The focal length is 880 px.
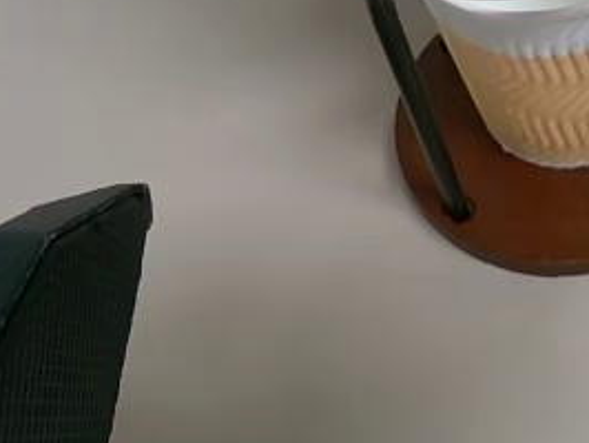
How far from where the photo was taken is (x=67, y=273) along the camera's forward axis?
0.081 m

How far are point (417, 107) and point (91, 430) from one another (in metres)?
0.152

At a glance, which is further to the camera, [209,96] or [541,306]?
[209,96]

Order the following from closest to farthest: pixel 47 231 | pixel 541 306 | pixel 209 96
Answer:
pixel 47 231, pixel 541 306, pixel 209 96

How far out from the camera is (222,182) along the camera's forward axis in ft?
1.026

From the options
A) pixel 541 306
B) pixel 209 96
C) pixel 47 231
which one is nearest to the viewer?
pixel 47 231

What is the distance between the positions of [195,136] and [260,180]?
0.112ft

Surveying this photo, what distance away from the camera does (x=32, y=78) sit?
0.366m

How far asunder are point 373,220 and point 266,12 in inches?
4.03

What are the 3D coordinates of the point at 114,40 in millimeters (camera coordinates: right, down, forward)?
(-74, -75, 360)

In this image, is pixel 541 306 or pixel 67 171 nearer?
pixel 541 306

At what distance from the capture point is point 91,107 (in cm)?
34.8

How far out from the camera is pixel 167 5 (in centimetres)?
35.8

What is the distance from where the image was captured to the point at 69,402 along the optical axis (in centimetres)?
8.1

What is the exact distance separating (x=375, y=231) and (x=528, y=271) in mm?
51

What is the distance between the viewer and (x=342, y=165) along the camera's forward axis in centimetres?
30.1

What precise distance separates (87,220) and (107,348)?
14mm

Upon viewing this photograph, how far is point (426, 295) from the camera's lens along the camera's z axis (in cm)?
27.3

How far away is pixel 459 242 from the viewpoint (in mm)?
273

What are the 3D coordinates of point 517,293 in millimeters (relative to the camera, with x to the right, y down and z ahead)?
(68, 22, 265)

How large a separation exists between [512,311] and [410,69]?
9.2 centimetres

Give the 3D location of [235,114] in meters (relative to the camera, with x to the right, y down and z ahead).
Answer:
(-0.021, -0.040, 0.323)
